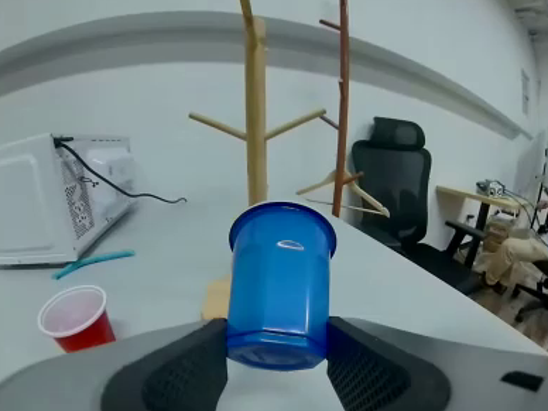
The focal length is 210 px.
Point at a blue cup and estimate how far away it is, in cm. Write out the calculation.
Pixel: (278, 280)
Edges: (232, 285), (328, 287)
Size in the image = √((328 − 232)² + (287 − 285)²) = 96 px
True size ≈ 4.6 cm
Depth = focal length × true size / size in the image = 210 × 4.6 / 96 = 10.1 cm
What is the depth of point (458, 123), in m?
1.313
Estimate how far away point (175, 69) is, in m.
0.749
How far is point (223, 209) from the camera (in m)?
0.703
